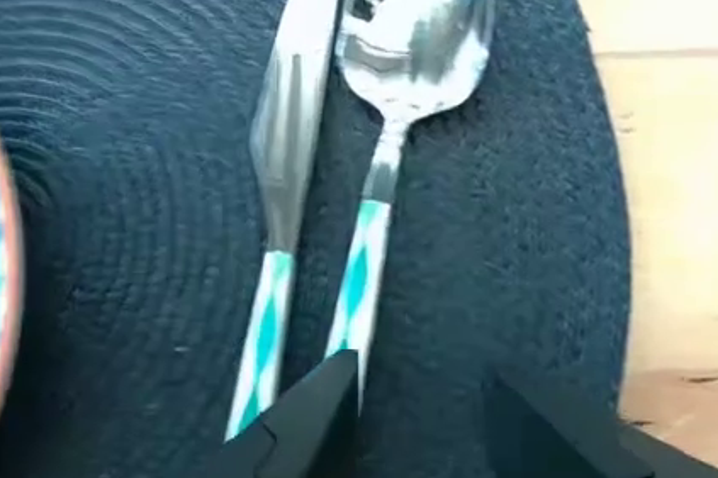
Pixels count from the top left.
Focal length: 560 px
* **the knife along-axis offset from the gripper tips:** 7.3 cm.
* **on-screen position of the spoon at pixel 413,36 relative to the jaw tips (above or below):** Above.
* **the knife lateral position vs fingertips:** Left 3.5 cm.
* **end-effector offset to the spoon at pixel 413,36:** Left 0.2 cm, up 6.7 cm, forward 7.3 cm.
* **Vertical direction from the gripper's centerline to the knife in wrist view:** Up.
